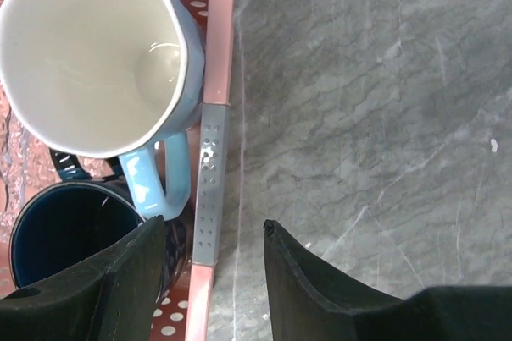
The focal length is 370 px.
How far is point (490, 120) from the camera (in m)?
0.221
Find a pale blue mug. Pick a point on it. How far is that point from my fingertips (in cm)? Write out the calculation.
Where the fingertips would meet: pixel (211, 226), depth ≈ 14.9 cm
Pale blue mug: pixel (103, 74), depth ≈ 19.0 cm
Ahead = object depth − fingertip depth = 19.0 − 14.9 = 4.1 cm
Right of the fingertips ≈ -5.8 cm
Down from the fingertips ≈ -7.4 cm
Distance = √(ahead² + right² + down²) = √(4.1² + (-5.8)² + (-7.4)²) = 10.3 cm
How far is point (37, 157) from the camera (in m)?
0.199
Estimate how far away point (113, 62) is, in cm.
19.5
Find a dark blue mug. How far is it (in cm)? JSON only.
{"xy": [80, 215], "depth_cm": 22.6}
